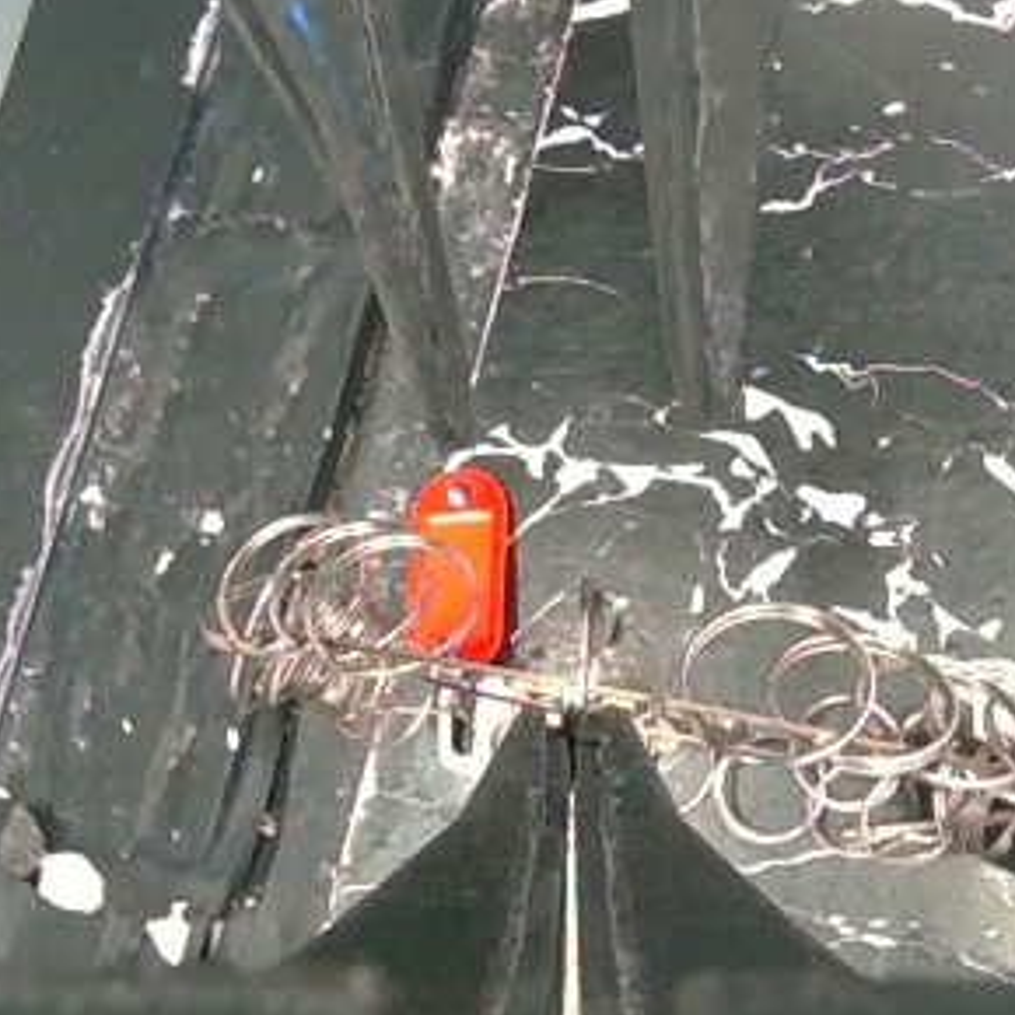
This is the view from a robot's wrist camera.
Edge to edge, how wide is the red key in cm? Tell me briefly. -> Somewhere near 2.2 centimeters.
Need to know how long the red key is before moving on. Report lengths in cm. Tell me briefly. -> Estimated 4.4 centimeters.
